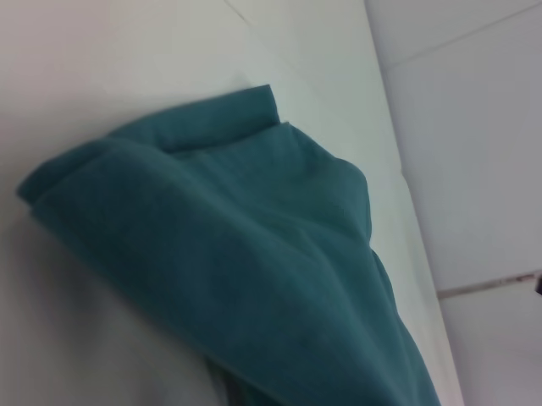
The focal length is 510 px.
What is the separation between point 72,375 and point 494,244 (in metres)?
0.63

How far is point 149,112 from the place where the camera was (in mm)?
255

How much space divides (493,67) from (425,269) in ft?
1.05

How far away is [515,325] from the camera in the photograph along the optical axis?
650mm

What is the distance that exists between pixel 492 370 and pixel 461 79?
418mm

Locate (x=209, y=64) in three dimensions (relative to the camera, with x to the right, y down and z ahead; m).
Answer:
(-0.035, -0.090, 0.328)

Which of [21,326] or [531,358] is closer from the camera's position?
[21,326]

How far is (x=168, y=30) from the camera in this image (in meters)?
0.30

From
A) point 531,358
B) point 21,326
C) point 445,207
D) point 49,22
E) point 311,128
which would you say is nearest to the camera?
point 21,326

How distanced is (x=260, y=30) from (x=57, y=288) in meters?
0.31

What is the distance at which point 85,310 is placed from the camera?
7.35 inches

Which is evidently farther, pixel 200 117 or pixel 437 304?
pixel 437 304

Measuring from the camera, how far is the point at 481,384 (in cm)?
65.8

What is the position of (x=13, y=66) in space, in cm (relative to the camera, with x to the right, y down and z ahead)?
(-9.2, -5.2, 19.2)

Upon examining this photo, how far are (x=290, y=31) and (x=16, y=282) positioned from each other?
1.283 feet

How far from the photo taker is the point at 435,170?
765mm

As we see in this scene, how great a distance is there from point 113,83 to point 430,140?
2.073 feet

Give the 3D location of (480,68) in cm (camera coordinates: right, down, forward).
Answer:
(32.0, -20.6, 77.4)

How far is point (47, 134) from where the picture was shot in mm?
196

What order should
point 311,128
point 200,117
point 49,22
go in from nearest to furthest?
point 49,22 → point 200,117 → point 311,128

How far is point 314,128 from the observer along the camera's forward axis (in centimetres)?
47.0

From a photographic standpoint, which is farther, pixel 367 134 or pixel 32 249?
pixel 367 134

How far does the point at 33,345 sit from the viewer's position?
165mm
